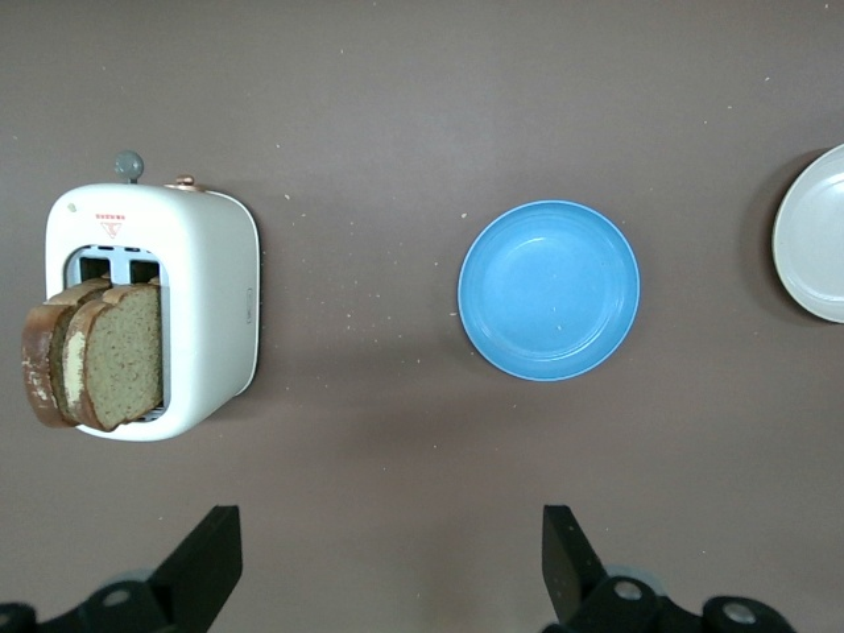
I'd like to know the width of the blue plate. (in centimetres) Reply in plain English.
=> Around 19.8 cm across.
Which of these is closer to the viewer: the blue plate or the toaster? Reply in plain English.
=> The toaster is closer.
